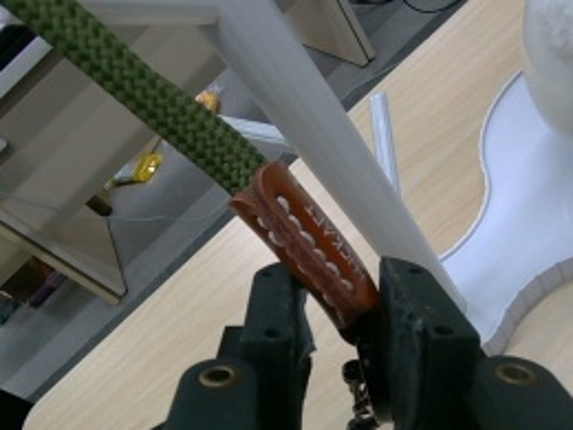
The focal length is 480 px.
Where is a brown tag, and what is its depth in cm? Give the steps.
Location: (307, 250)
Edge pixels: (254, 181), (367, 310)
Apparent size = √((367 − 254)² + (310 − 181)²) = 171 px
Actual size ≈ 3.4 cm
Distance from the camera = focal length × actual size / apparent size = 480 × 3.4 / 171 = 9.5 cm
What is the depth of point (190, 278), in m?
0.390
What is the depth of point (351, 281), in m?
0.096
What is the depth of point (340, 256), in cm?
9.5
